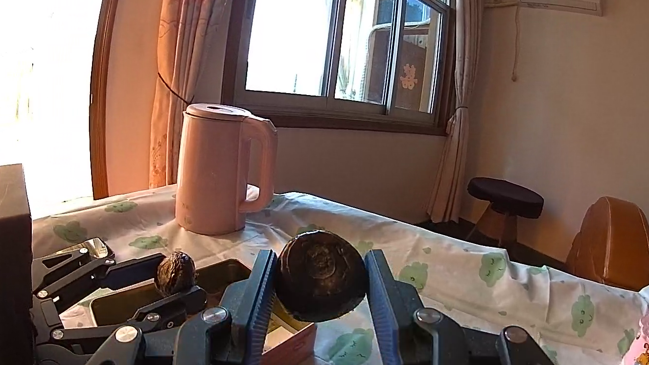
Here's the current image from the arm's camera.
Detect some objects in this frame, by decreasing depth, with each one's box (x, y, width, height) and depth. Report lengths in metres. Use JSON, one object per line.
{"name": "black stool", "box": [466, 177, 78, 72], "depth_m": 1.697}
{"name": "pink electric kettle", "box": [176, 104, 101, 131], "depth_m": 0.489}

